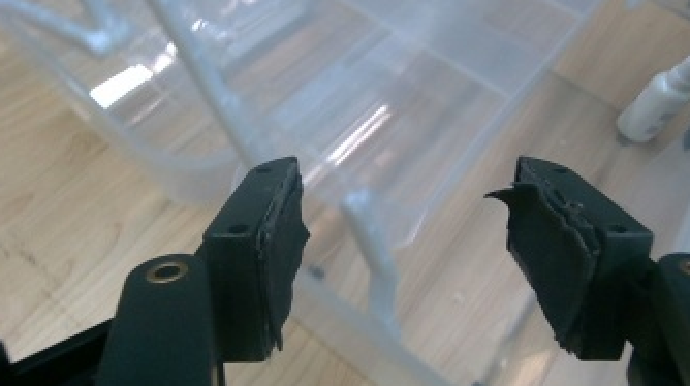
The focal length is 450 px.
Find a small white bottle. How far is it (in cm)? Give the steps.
Pixel: (662, 106)
Endpoints: (652, 78), (683, 105)
Span in pixels = sqrt((683 - 652)^2 + (105 - 78)^2) = 41 px
Real span ≈ 2.9 cm
Distance from the camera = focal length * real span / span in pixels = 450 * 2.9 / 41 = 31.8 cm
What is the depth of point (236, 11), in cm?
39.2
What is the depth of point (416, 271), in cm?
28.8
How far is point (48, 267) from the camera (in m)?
0.264
